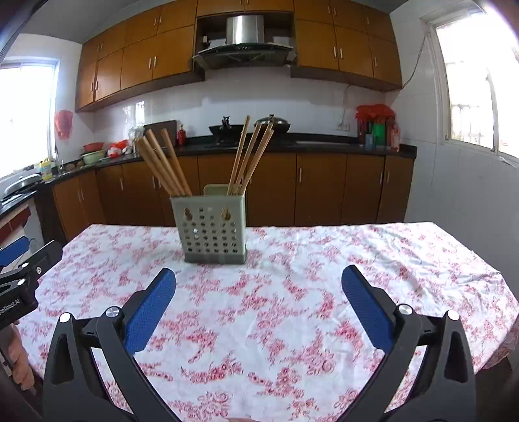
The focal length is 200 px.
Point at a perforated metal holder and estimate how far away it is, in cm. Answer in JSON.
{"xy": [211, 220], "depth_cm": 33.7}
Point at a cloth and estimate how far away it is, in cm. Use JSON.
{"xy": [265, 339], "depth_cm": 21.9}
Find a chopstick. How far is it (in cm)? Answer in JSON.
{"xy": [236, 163], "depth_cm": 29.3}
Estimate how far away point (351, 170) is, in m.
1.440
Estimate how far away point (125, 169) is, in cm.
142.7
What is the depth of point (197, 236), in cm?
35.7
